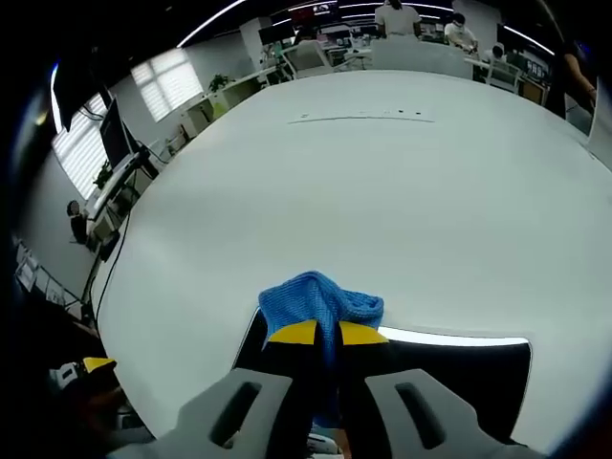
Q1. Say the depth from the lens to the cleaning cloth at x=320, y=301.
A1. 11.3 cm

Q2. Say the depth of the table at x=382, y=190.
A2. 21.0 cm

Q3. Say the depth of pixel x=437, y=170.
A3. 21.0 cm

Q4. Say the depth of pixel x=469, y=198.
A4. 17.4 cm

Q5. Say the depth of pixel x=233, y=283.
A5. 18.2 cm

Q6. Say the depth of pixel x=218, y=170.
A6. 34.2 cm

